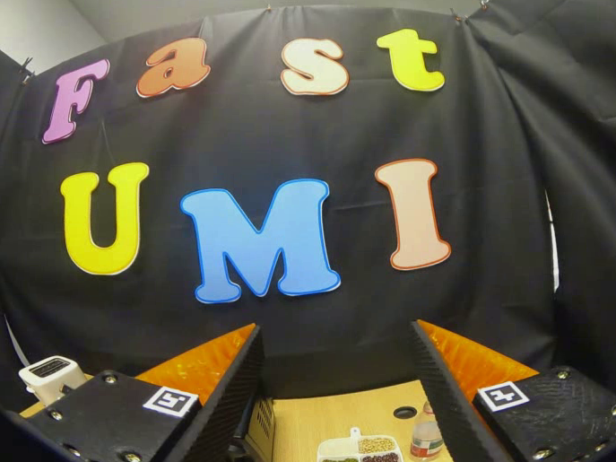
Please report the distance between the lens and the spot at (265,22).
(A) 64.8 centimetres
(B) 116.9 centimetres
(A)
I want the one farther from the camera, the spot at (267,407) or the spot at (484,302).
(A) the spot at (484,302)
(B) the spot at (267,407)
(A)
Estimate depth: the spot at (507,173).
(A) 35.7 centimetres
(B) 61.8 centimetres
(B)
